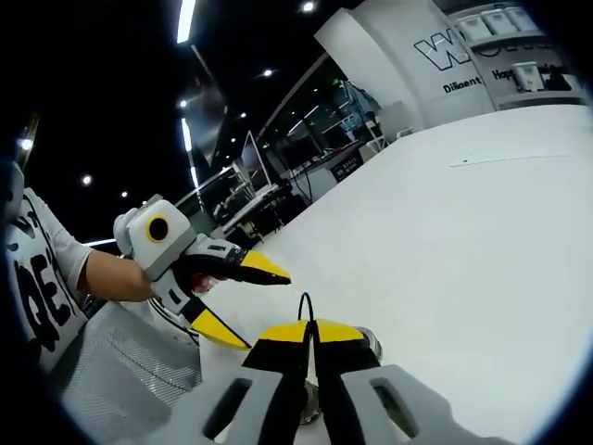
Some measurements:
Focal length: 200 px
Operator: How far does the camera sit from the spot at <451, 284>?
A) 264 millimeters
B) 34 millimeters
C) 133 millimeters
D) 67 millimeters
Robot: C)
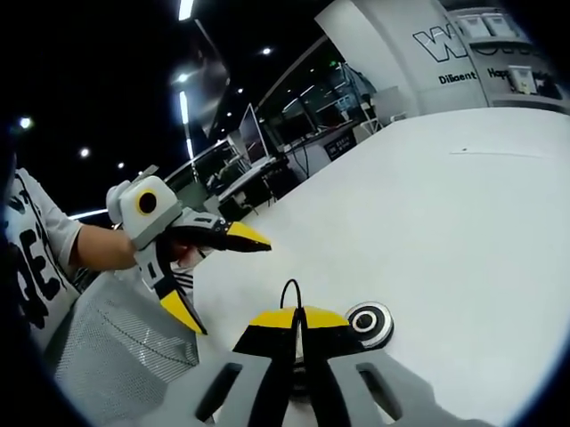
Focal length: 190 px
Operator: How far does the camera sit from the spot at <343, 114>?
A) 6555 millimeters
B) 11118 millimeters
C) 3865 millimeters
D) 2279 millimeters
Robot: D)
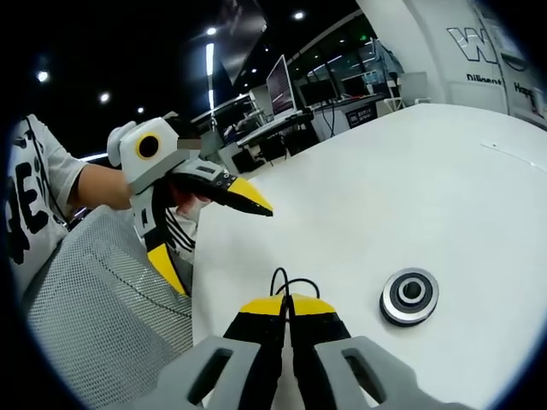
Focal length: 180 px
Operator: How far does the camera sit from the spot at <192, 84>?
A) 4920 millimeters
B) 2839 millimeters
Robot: B)
